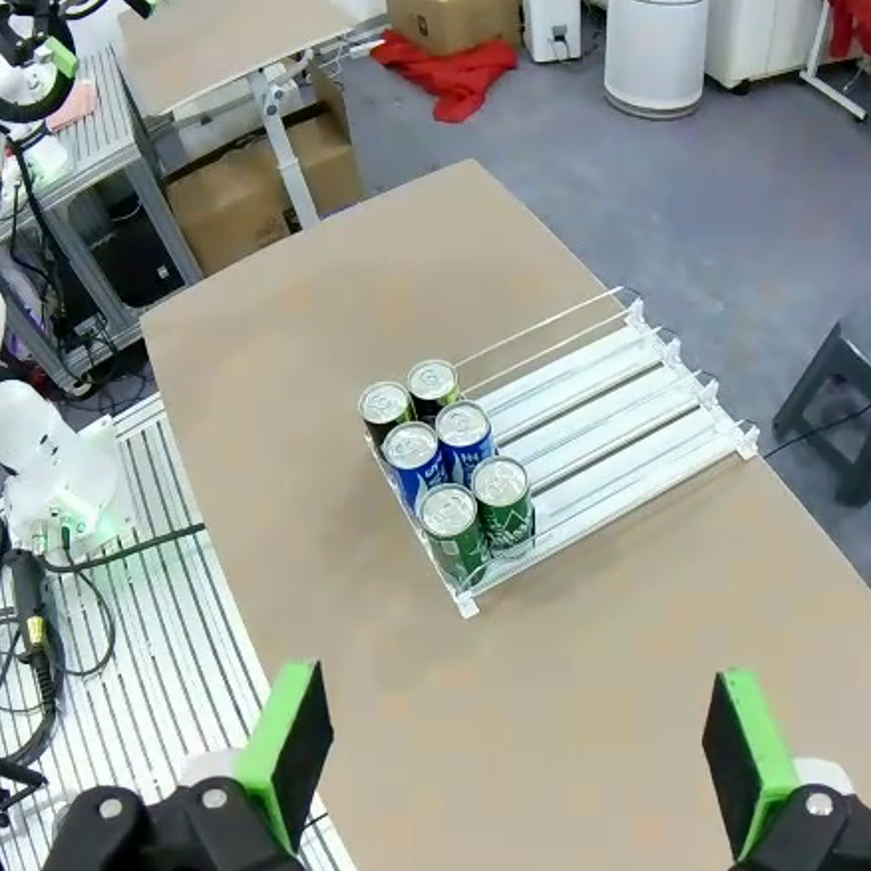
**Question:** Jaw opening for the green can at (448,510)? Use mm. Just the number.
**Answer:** 48

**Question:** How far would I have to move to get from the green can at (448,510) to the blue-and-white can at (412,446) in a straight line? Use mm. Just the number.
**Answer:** 75

